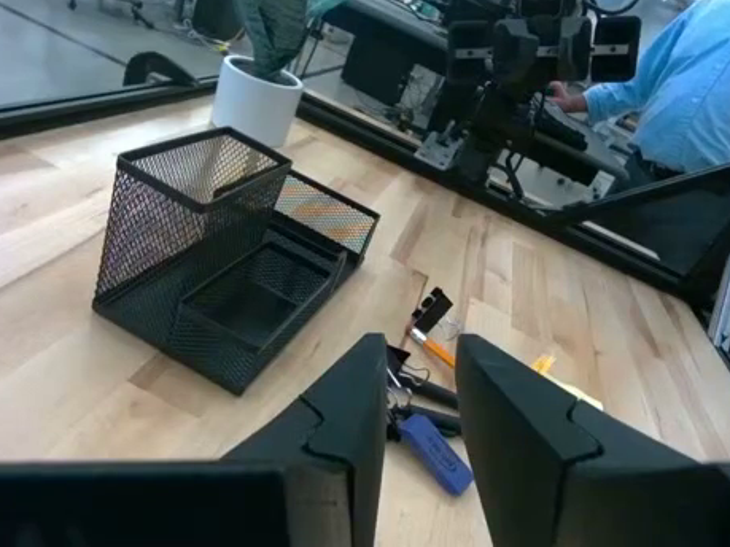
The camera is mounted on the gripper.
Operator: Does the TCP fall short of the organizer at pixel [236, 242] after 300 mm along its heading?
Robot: no
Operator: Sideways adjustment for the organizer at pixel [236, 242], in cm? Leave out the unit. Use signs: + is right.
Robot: -10
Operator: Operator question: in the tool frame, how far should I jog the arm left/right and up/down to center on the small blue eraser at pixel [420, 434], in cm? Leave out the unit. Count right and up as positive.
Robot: 1, -14
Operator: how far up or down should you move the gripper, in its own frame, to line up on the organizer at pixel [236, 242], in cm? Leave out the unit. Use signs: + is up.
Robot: -5
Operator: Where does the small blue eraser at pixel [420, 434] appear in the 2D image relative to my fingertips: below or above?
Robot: below
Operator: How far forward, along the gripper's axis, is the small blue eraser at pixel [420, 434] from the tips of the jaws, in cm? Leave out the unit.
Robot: 15
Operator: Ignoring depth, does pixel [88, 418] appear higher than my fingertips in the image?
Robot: no
